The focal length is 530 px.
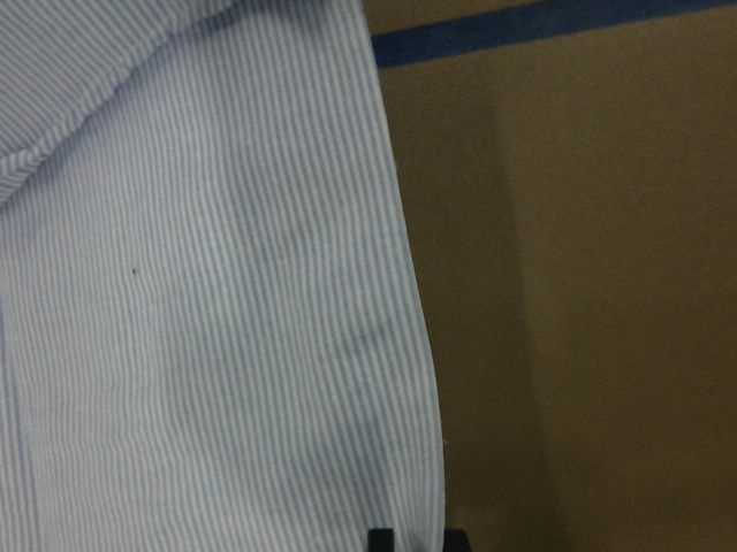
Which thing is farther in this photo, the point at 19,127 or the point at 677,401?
the point at 19,127

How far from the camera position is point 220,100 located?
0.162m

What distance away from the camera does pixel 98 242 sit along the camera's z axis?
17.6 cm

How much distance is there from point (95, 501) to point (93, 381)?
0.134 feet

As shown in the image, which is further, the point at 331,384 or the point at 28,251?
the point at 28,251

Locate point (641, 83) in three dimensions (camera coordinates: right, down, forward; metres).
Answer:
(0.072, -0.051, 0.140)

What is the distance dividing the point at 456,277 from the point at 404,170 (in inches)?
1.38

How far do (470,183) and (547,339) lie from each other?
50 millimetres

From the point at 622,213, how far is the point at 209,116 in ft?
0.404

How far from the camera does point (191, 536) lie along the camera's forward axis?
0.170m

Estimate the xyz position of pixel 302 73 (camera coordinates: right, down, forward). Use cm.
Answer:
(-2.0, -5.9, 15.5)

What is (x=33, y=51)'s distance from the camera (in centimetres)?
15.9

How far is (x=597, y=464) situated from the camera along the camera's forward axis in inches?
5.97

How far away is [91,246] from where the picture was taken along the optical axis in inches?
6.97

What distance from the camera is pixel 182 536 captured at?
170mm

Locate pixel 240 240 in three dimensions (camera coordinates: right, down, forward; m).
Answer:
(-0.039, -0.010, 0.162)

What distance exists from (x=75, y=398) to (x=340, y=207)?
11.4 cm

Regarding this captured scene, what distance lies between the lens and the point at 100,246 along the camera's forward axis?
0.176 m

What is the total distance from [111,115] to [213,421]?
10.3 centimetres

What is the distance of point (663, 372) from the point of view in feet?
0.476
